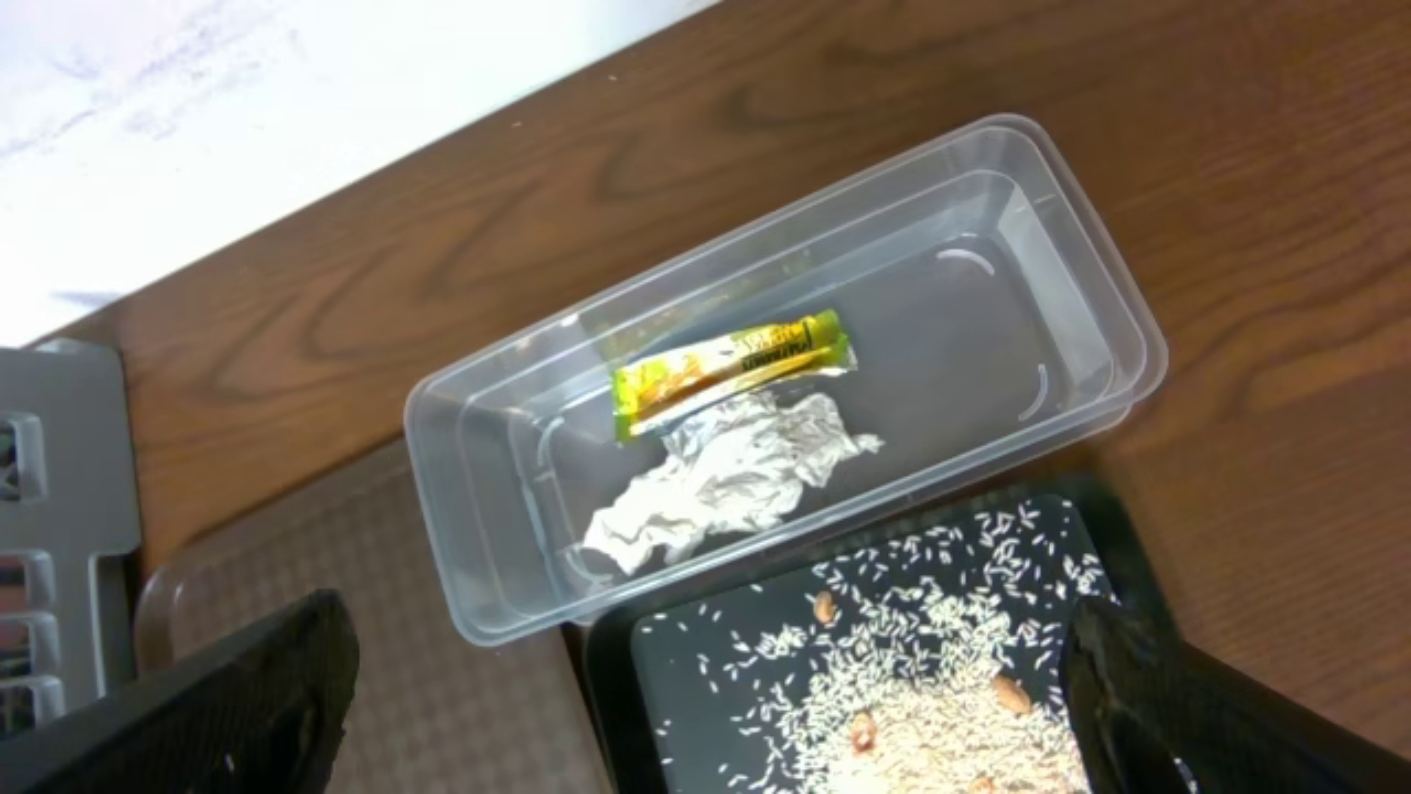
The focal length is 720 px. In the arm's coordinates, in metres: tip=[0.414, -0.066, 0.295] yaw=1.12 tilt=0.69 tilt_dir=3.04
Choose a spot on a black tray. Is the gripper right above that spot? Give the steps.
Black tray: at (1081, 506)
Spot straight below the gripper: (858, 576)
Error right in the picture ≈ 0.110 m
Error up in the picture ≈ 0.036 m
Picture right, in the arm's axes = (cos(yaw), sin(yaw)) = (cos(1.12), sin(1.12)) = (0.436, 0.900)
Picture up, in the arm's axes = (-sin(yaw), cos(yaw)) = (-0.900, 0.436)
Move = error right × picture right + error up × picture up = 0.110 × (0.436, 0.900) + 0.036 × (-0.900, 0.436) = (0.016, 0.115) m
Target = tip + move = (0.414, -0.066) + (0.016, 0.115) = (0.430, 0.049) m
Length of the move = √(0.016² + 0.115²) = 0.116 m
Lined up (within 0.02 m)? 0.116 ≥ 0.02, so no
